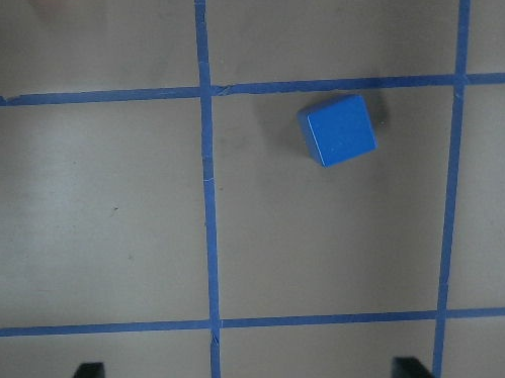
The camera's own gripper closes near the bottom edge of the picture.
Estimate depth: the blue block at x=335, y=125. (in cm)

39.8

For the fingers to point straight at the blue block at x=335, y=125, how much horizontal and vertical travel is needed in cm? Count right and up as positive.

[9.3, 9.4]

